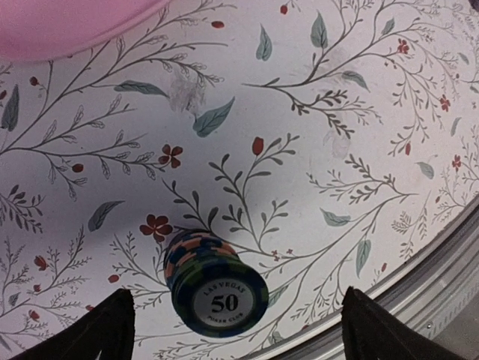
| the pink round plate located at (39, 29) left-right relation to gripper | left |
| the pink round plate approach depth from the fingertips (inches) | 3.4 |
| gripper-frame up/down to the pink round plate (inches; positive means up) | 5.0 |
